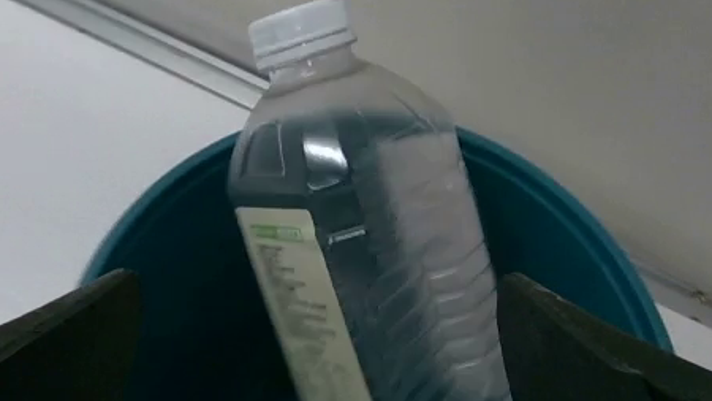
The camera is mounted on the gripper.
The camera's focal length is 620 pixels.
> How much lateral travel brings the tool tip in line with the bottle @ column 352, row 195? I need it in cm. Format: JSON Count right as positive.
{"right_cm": 1.0}
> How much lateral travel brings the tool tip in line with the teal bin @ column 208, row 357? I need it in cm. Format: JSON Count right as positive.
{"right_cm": -6.7}
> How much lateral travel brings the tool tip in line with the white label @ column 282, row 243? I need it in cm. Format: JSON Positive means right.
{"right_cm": -1.7}
